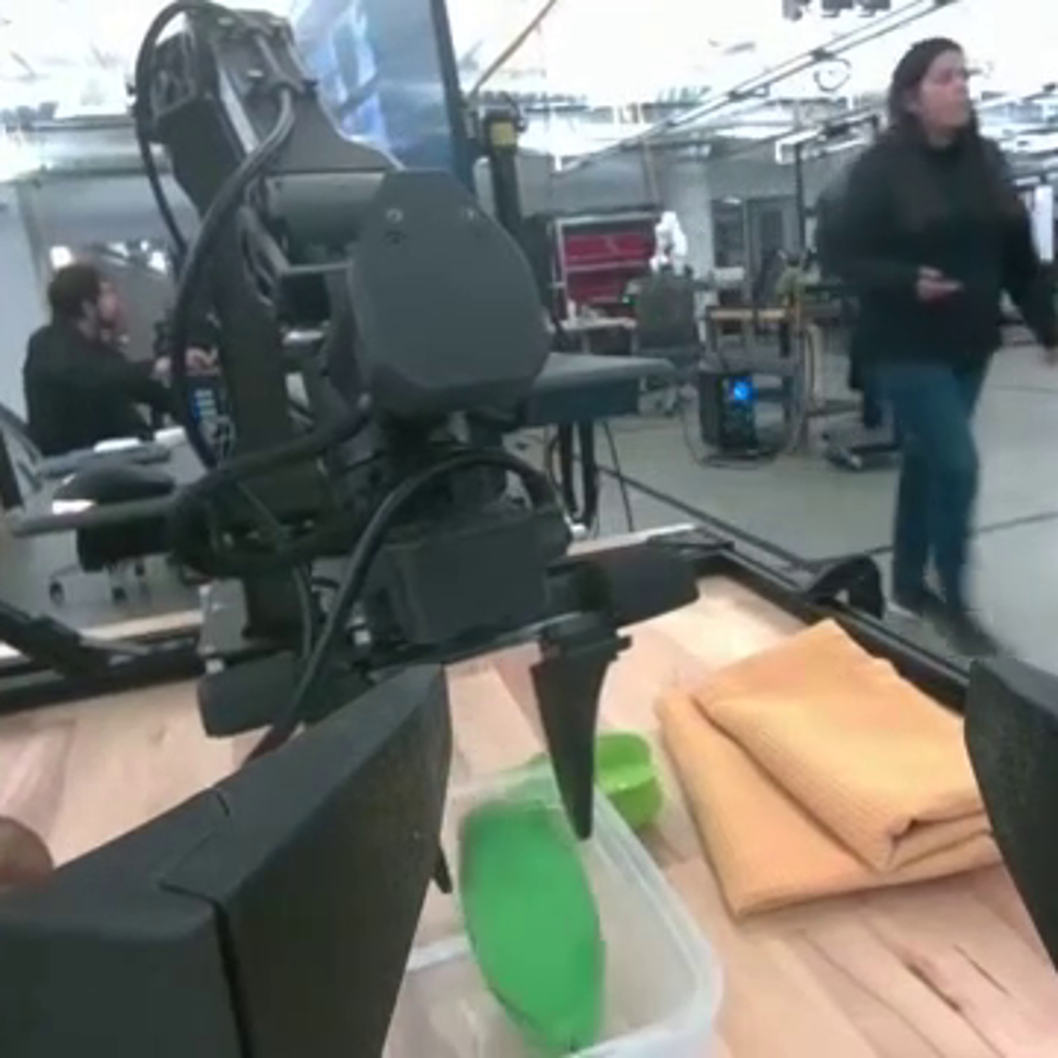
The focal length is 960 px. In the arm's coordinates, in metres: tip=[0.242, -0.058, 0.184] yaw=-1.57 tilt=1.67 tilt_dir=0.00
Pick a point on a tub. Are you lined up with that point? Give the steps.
Tub: at (671, 944)
Spot straight below the gripper: below the image
Error right in the image ≈ -0.001 m
Error up in the image ≈ 0.166 m
Image right, in the arm's axes = (cos(yaw), sin(yaw)) = (cos(-1.57), sin(-1.57)) = (0.001, -1.000)
Image up, in the arm's axes = (-sin(yaw), cos(yaw)) = (1.000, 0.001)
Move = error right · image right + error up · image up = -0.001 · (0.001, -1.000) + 0.166 · (1.000, 0.001) = (0.166, 0.001) m
New position = tip + move = (0.242, -0.058) + (0.166, 0.001) = (0.408, -0.057) m
Length of the move = √(0.166² + 0.001²) = 0.166 m
Lined up (within 0.02 m)? 0.166 ≥ 0.02, so no
